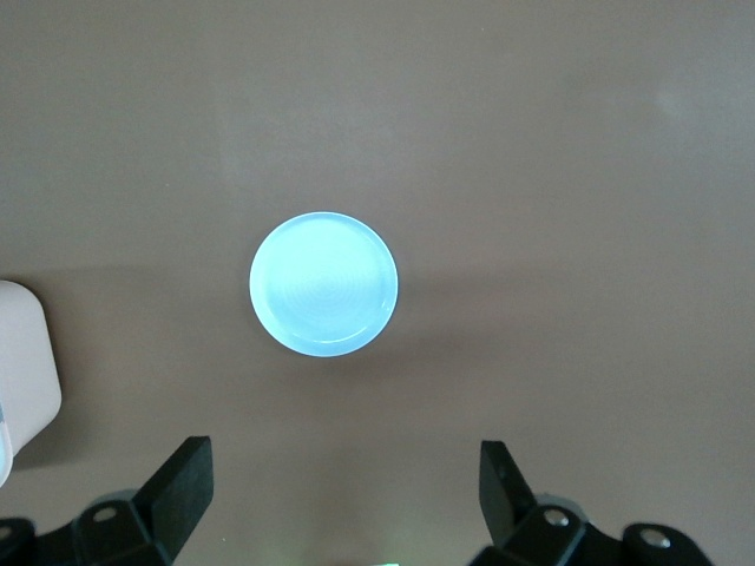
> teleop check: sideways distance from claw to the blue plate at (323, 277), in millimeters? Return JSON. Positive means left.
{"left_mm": 58}
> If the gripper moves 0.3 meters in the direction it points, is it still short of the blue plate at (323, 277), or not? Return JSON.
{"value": true}
